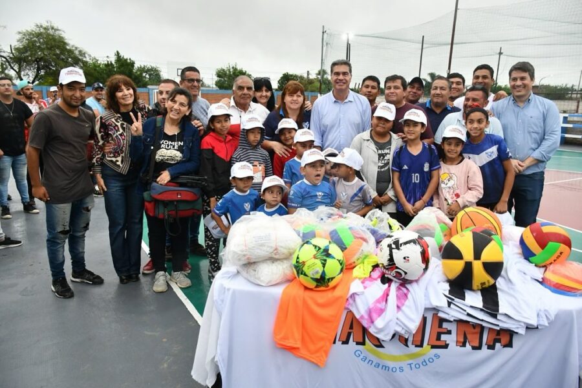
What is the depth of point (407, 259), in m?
2.049
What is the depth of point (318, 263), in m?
2.000
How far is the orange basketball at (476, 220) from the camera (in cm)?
254.5
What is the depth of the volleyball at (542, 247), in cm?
221.3
